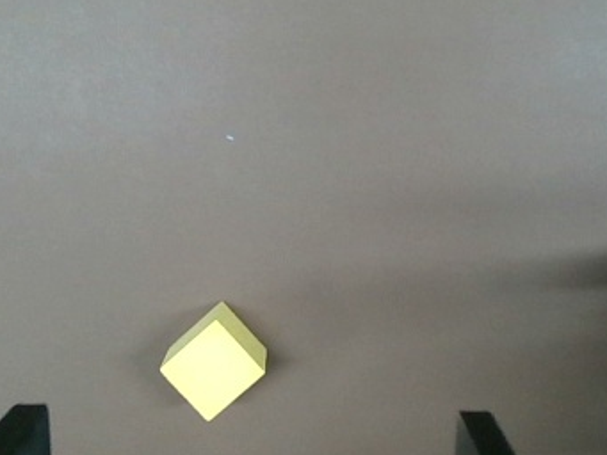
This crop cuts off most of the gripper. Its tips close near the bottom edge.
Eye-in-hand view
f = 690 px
**Find the depth of the yellow block at 214,363.
[A] 1127mm
[B] 560mm
[C] 2268mm**
[B]

**The yellow block at 214,363 sideways from the fingers: how far?
[A] left: 58mm
[B] right: 58mm**
[A]

